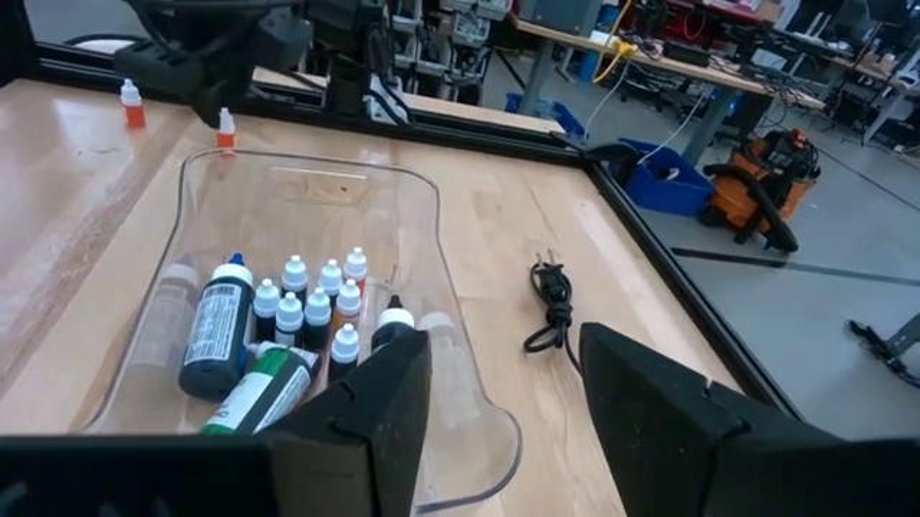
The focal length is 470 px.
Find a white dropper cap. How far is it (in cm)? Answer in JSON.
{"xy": [347, 346], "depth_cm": 29.7}
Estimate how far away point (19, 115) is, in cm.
45.5
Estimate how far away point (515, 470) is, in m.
0.294
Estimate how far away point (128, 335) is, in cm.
29.9
